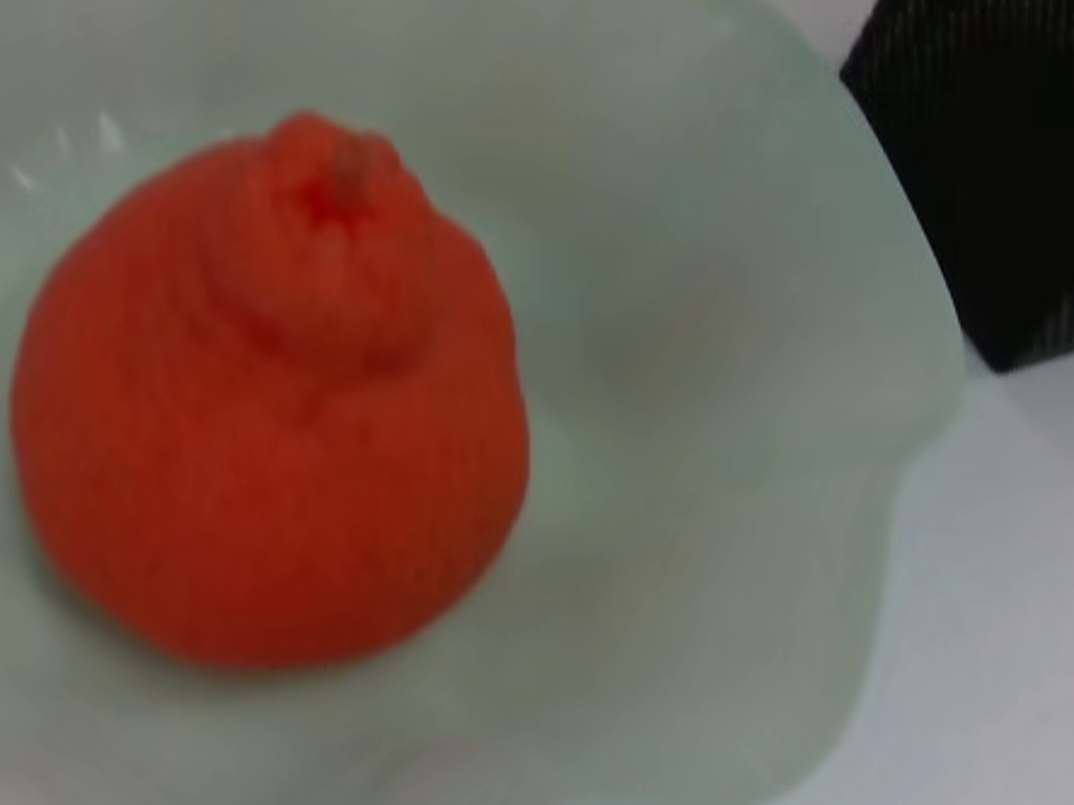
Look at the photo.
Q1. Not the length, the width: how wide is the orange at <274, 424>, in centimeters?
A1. 8.4

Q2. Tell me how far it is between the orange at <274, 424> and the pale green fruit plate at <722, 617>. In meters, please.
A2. 0.077

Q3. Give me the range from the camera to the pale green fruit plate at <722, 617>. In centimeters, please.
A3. 23.0

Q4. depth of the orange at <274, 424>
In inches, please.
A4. 8.4

